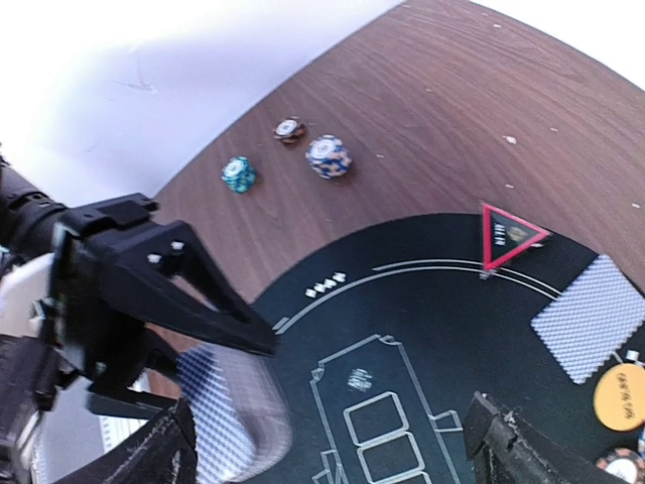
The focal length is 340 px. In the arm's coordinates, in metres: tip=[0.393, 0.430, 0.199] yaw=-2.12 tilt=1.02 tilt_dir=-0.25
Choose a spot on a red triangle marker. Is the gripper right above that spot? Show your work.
Red triangle marker: pixel (509, 236)
Going straight down, the gripper lands at: (434, 417)
Offset right in the image ≈ 0.083 m
Offset up in the image ≈ 0.129 m
Image right, in the arm's axes = (cos(yaw), sin(yaw)) = (cos(-2.12), sin(-2.12)) = (-0.522, -0.853)
Image up, in the arm's axes = (-sin(yaw), cos(yaw)) = (0.853, -0.522)
Move = offset right · image right + offset up · image up = 0.083 · (-0.522, -0.853) + 0.129 · (0.853, -0.522) = (0.067, -0.138) m
Target = tip + move = (0.393, 0.430) + (0.067, -0.138) = (0.460, 0.292) m
Distance to move = √(0.067² + (-0.138)²) = 0.153 m
Lined up (within 0.02 m)? 0.153 ≥ 0.02, so no
